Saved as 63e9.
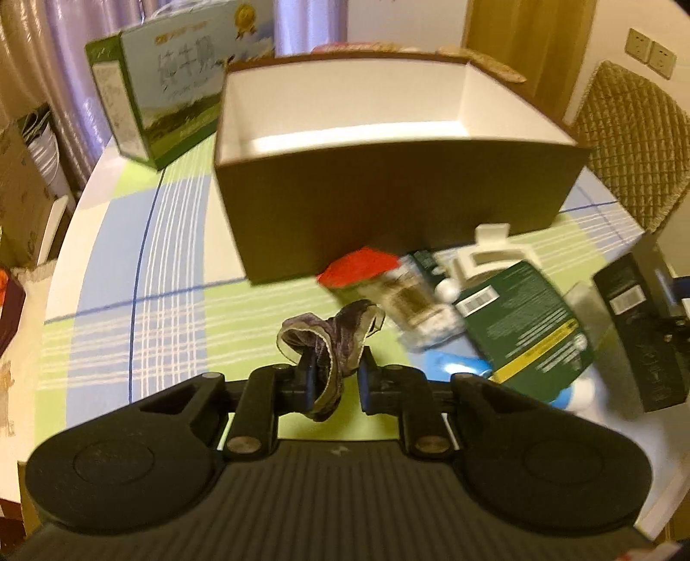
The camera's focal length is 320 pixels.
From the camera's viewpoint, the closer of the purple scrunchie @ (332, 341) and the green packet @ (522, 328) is the purple scrunchie.
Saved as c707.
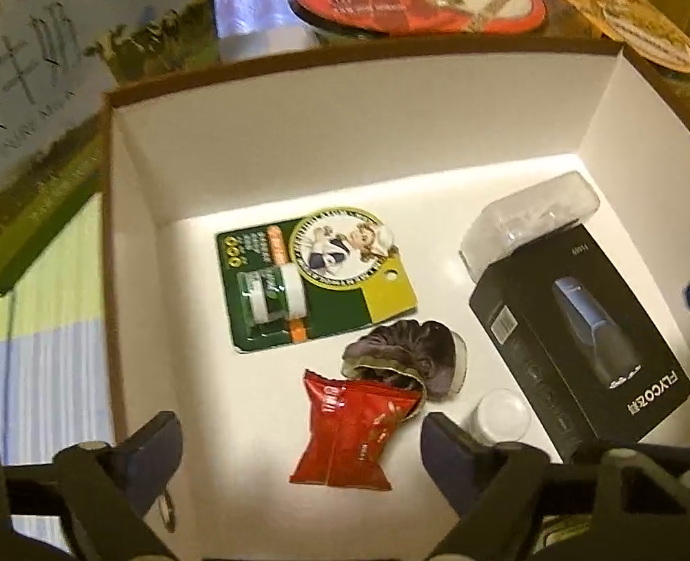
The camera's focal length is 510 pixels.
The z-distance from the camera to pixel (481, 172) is 375 millimetres.
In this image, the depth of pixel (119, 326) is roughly 176 millimetres.
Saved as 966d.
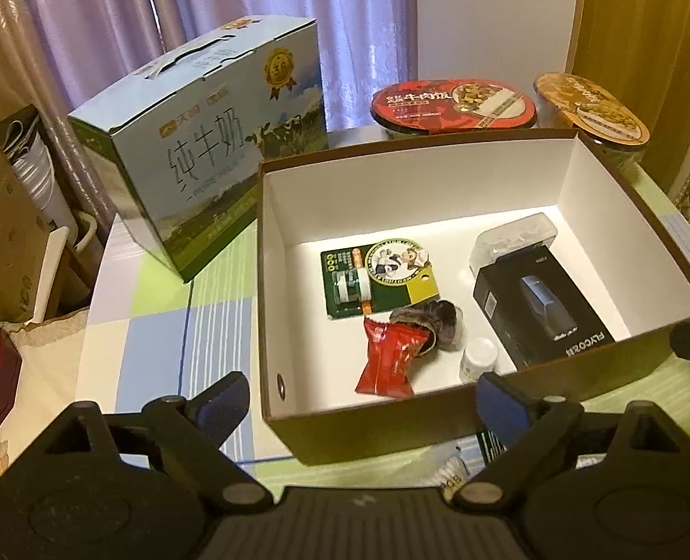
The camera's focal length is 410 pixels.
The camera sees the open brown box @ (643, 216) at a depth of 294 millimetres.
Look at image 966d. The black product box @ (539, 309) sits 319 millimetres from the camera.
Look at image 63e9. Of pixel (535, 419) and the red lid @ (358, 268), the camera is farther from the red lid @ (358, 268).
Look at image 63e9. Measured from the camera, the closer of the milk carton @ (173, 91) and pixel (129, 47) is pixel (129, 47).
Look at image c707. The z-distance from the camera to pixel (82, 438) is 254 millimetres.
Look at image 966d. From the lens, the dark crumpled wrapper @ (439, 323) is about 335 millimetres away.
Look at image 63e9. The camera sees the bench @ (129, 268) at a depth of 275 millimetres.
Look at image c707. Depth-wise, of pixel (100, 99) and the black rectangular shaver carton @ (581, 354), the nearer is the black rectangular shaver carton @ (581, 354).
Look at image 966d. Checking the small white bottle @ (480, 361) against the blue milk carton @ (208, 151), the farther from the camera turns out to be the blue milk carton.
